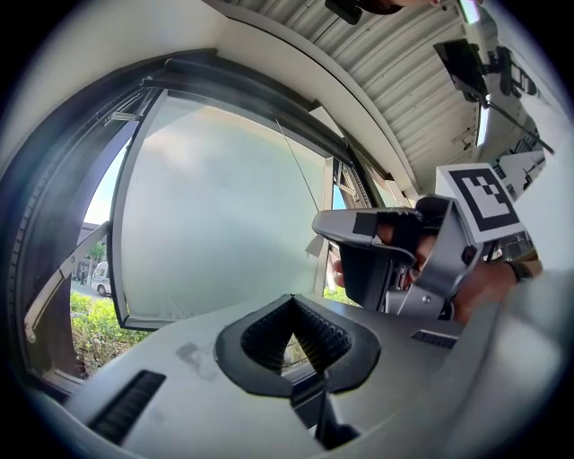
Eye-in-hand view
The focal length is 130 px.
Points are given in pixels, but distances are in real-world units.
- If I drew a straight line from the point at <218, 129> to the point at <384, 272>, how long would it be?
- about 0.584 m
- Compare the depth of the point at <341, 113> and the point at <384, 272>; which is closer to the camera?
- the point at <384, 272>
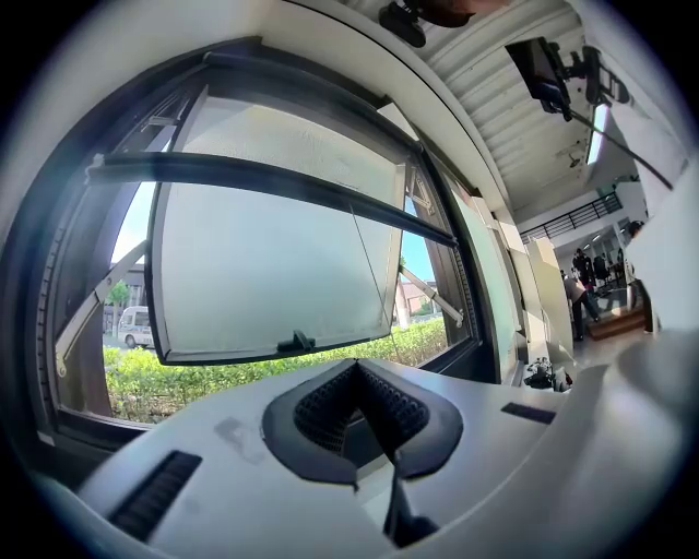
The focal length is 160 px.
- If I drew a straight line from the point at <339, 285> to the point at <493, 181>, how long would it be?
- about 2.495 m
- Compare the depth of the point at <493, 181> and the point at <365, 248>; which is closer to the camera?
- the point at <365, 248>
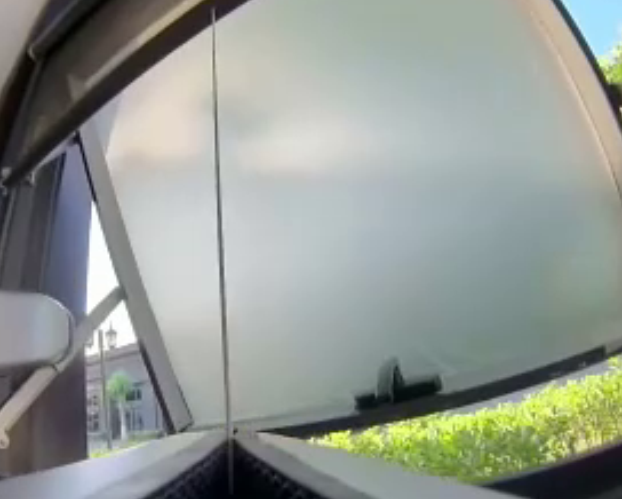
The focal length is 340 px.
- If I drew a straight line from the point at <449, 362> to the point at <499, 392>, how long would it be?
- about 0.078 m
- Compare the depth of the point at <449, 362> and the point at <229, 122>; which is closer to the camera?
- the point at <449, 362>
